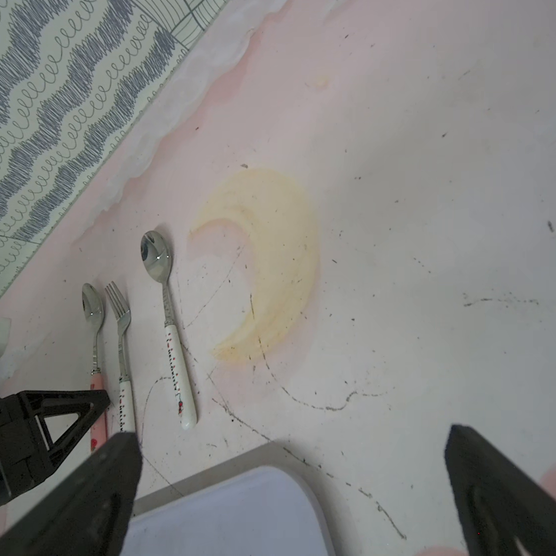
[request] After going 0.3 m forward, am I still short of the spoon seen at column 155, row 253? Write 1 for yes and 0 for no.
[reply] 0
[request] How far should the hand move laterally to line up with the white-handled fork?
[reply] 0.190 m left
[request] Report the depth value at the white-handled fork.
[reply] 0.369 m
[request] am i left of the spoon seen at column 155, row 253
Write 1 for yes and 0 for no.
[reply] 0
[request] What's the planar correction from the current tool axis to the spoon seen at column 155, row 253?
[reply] 0.132 m left, 0.055 m down
